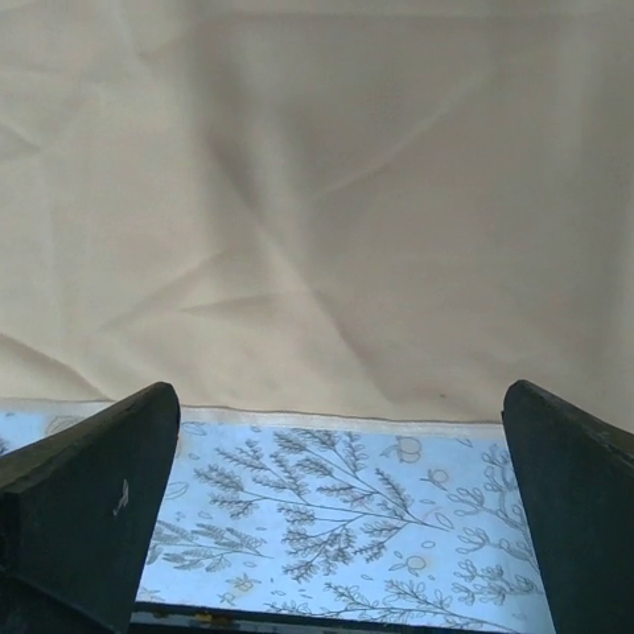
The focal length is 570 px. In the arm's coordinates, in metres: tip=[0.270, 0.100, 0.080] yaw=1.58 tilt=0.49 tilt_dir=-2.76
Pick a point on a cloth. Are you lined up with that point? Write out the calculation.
Cloth: pixel (336, 208)
Going straight down, the gripper lands at: (380, 290)
Offset right in the image: about -0.017 m
Offset up in the image: about 0.031 m
Image right, in the arm's axes = (cos(yaw), sin(yaw)) = (cos(1.58), sin(1.58)) = (-0.009, 1.000)
Image up, in the arm's axes = (-sin(yaw), cos(yaw)) = (-1.000, -0.009)
Move = offset right * image right + offset up * image up = -0.017 * (-0.009, 1.000) + 0.031 * (-1.000, -0.009) = (-0.031, -0.017) m
Goal = tip + move = (0.270, 0.100) + (-0.031, -0.017) = (0.239, 0.083) m
Distance to move = sqrt((-0.031)^2 + (-0.017)^2) = 0.035 m
Lined up (within 0.02 m)? 0.035 >= 0.02, so no
